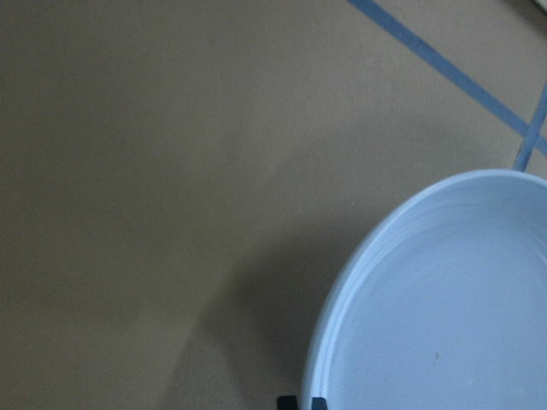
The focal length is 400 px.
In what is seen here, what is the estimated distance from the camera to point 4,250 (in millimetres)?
162

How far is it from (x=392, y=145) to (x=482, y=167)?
2.64 inches

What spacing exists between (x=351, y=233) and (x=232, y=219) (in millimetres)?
67

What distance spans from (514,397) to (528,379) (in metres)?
0.014

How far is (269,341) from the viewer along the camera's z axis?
199 millimetres

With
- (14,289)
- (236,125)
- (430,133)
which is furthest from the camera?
(430,133)

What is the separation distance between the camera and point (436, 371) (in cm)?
20.6

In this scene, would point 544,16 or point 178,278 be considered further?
point 544,16

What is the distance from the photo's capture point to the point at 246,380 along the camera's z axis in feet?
0.641

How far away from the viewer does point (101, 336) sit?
0.570 feet

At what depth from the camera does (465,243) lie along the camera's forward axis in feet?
0.691

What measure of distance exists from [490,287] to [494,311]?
14 mm

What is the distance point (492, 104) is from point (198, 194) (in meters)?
0.192

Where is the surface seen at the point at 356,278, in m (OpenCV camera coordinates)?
(0.039, 0.033, 0.187)

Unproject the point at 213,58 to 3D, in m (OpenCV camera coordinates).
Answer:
(-0.029, -0.071, 0.190)

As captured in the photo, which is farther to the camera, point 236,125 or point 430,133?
point 430,133

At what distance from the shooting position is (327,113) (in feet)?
0.690

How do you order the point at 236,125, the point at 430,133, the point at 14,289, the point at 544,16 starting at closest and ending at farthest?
the point at 14,289 < the point at 236,125 < the point at 430,133 < the point at 544,16

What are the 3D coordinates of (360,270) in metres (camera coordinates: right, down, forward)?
(0.041, 0.030, 0.187)

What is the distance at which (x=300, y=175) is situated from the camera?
0.205 m

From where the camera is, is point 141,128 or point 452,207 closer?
point 141,128

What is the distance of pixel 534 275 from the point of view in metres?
0.222

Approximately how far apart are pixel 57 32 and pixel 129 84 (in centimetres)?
3.5
